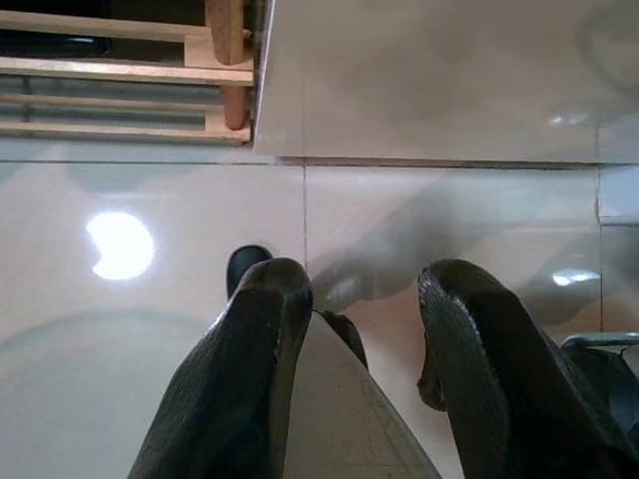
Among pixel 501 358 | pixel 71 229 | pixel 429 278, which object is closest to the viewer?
pixel 501 358

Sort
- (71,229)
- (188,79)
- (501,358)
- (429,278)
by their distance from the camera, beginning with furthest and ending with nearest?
1. (71,229)
2. (188,79)
3. (429,278)
4. (501,358)

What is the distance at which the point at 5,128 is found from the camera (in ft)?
1.734

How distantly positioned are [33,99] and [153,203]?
0.182 metres

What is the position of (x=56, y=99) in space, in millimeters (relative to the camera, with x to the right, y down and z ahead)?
(-312, -166, 528)

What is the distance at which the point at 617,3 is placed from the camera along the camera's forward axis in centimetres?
21.3

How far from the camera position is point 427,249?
669 millimetres

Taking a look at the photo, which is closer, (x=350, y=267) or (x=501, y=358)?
(x=501, y=358)

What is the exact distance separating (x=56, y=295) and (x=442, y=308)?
64.8 cm

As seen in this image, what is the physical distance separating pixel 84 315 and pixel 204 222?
0.206m

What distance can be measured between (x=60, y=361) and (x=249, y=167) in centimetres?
36.9

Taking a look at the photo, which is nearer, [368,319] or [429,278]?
[429,278]

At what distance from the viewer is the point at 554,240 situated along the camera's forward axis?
702mm

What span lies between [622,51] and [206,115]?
1.348 ft

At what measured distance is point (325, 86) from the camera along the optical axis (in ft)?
1.072

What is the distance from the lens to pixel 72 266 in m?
0.609

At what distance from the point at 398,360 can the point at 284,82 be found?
48.1 centimetres

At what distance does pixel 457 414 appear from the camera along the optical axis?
8.4cm

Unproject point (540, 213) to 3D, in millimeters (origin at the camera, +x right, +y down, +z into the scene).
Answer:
(350, -42, 695)

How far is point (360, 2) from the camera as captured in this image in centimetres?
21.0

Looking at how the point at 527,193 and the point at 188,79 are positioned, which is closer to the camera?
the point at 188,79

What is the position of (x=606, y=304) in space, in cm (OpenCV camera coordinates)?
(47.8, 10.9, 72.5)

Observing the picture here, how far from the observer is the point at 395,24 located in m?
0.232
